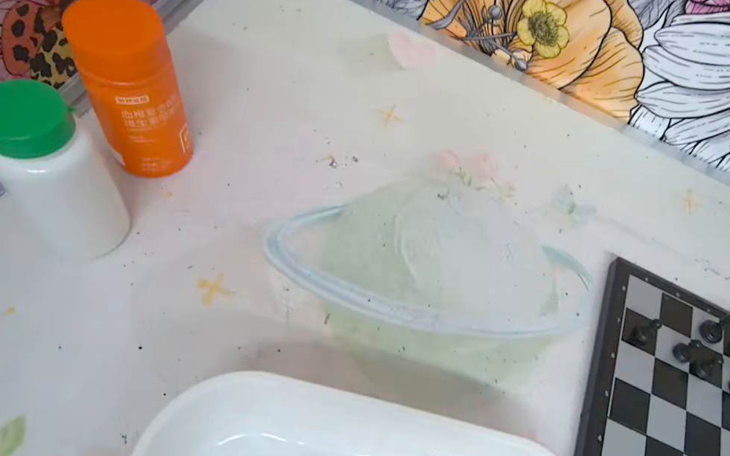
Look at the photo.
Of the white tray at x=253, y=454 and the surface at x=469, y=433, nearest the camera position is the surface at x=469, y=433.
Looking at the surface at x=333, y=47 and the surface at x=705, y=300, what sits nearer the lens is the surface at x=705, y=300.
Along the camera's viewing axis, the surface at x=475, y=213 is 44.4 cm out.
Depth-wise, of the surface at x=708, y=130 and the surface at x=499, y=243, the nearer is the surface at x=499, y=243.
